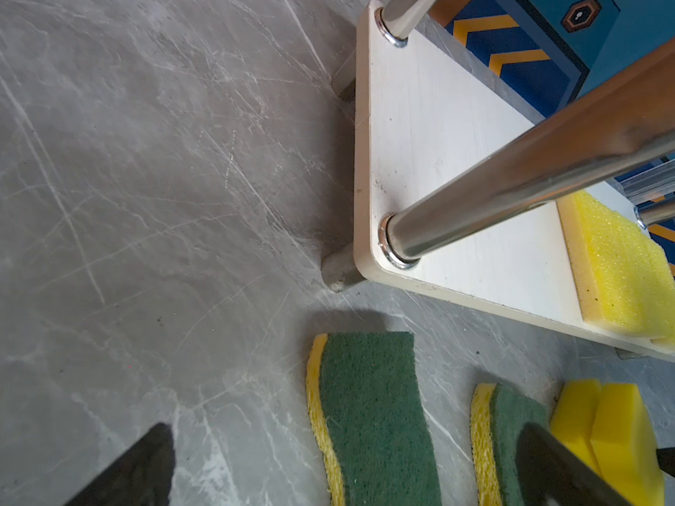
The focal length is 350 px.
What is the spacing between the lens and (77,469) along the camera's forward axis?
14.7cm

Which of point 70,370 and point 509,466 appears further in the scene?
point 509,466

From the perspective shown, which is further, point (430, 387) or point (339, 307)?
point (430, 387)

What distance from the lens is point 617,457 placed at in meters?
0.285

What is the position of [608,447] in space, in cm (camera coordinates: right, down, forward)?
(22.2, 14.8, 28.8)

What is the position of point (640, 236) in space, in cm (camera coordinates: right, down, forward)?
(33.5, -1.7, 38.2)

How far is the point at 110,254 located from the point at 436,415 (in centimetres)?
22.8

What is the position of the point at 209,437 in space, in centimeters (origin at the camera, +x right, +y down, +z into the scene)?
(-6.2, 8.3, 17.6)

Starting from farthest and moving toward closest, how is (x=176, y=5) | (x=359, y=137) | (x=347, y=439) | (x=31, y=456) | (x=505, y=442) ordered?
1. (x=505, y=442)
2. (x=176, y=5)
3. (x=359, y=137)
4. (x=347, y=439)
5. (x=31, y=456)

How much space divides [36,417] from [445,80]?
1.017 ft

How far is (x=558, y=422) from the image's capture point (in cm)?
32.6

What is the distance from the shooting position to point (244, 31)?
26.2 cm

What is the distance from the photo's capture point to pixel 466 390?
0.284 m

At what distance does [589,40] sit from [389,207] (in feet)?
1.705

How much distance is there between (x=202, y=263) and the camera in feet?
0.648

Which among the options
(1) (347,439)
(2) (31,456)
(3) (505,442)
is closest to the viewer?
(2) (31,456)

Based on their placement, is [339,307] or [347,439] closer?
[347,439]

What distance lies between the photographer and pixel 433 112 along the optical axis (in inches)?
9.99

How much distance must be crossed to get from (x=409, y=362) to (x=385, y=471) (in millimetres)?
59

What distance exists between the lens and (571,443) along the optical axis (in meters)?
0.305

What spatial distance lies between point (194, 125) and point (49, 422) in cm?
15.6

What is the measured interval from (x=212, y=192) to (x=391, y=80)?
13.5 cm

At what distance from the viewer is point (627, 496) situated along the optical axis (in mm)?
285
